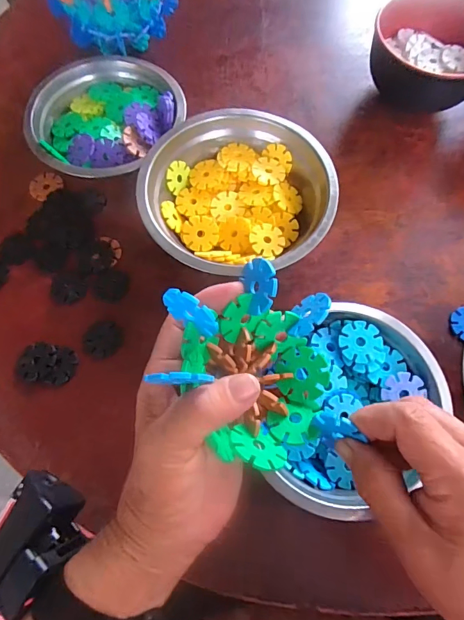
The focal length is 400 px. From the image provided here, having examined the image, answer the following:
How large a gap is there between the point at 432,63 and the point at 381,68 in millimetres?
50

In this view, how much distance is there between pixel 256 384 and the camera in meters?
0.19

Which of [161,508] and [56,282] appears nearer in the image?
[161,508]

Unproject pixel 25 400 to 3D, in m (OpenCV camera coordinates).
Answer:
(-0.165, 0.072, 0.322)

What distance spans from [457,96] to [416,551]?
1.353ft

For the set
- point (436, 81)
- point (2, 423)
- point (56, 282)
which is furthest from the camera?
point (436, 81)

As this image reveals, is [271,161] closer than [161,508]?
No

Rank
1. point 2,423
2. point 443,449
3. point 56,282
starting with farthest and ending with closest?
point 56,282 > point 2,423 > point 443,449

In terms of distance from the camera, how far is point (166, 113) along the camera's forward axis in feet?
1.22

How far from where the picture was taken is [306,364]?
241 mm

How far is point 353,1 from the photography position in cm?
47.6

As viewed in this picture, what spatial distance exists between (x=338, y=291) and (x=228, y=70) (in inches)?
10.97

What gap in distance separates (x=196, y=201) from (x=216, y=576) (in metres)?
0.30

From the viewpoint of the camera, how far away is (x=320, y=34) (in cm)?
46.5

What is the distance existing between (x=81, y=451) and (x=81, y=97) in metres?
0.34

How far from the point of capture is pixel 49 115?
0.39 m

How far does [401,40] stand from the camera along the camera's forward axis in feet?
1.38

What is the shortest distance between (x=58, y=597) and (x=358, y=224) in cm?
34.8

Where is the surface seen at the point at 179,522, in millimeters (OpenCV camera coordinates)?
(-25, 102, 194)

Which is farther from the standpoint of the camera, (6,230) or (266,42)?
(266,42)

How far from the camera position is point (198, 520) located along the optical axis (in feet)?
0.67

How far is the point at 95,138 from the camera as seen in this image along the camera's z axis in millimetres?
367

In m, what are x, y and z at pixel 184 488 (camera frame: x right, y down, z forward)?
(-0.023, 0.084, 0.191)
